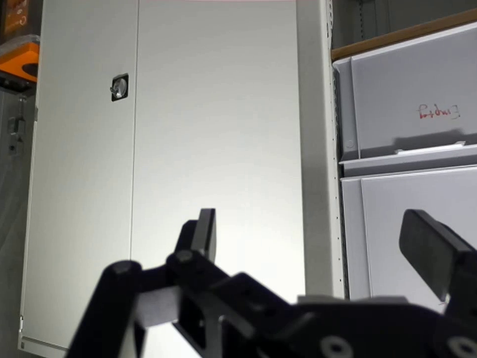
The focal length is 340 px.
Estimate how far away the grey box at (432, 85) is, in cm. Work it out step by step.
True size ≈ 25.5 cm
Edges: (426, 35), (441, 145)
Size in pixels = √((441 - 426)² + (145 - 35)²) = 111 px
Depth = focal length · true size / size in pixels = 340 · 25.5 / 111 = 78.1 cm
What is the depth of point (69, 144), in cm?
137.5
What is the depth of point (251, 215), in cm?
92.0
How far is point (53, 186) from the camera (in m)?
1.401
